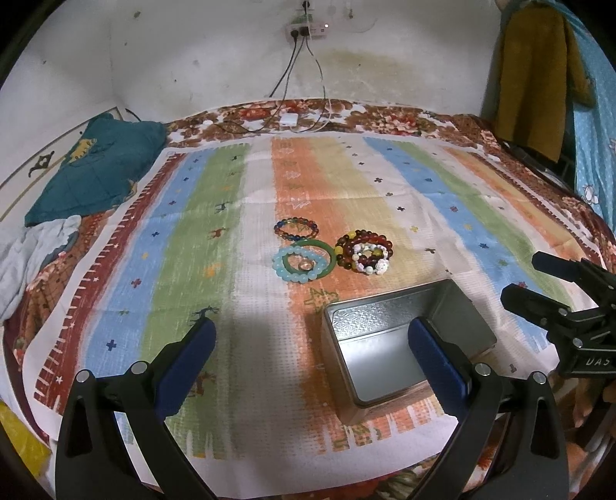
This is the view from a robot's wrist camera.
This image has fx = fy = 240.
[request] What's the camera depth reading for point <201, 439>? Round it.
[reply] Estimated at 15 centimetres.
[request] Distance of point <121, 325> from camera < 10 centimetres?
[reply] No.
[request] Give the pixel coordinates of the tin.
[reply] <379, 359>
